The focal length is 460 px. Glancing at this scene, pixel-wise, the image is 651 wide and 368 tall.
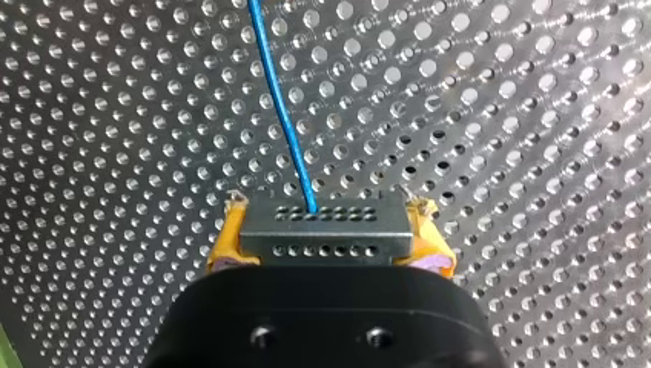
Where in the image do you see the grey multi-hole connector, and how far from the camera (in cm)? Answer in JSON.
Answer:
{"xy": [323, 236], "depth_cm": 11.1}

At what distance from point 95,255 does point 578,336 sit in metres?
0.36

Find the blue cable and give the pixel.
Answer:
(283,115)

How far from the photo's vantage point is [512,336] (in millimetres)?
312

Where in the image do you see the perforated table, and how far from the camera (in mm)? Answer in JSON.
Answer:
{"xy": [115, 154], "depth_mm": 333}

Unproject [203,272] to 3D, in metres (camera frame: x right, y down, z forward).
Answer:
(-0.094, 0.064, 0.356)

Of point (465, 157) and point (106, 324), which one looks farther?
point (106, 324)

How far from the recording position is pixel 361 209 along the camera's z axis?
11.8 centimetres

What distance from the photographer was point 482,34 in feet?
0.81

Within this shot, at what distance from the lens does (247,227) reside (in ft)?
0.38

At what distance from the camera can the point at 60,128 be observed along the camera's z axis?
0.34m

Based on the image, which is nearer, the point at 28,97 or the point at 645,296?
the point at 645,296

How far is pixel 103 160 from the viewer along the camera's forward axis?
1.124 feet

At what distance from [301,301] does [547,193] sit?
0.23 meters

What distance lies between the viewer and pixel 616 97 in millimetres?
242

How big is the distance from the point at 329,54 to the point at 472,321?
21.8 centimetres

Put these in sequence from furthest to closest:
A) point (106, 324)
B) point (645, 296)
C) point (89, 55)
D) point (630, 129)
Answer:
point (106, 324) → point (89, 55) → point (645, 296) → point (630, 129)

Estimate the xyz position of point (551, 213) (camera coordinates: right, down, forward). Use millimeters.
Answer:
(135, 14, 274)

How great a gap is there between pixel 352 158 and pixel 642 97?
15.9 cm

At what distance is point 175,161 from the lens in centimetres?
32.3
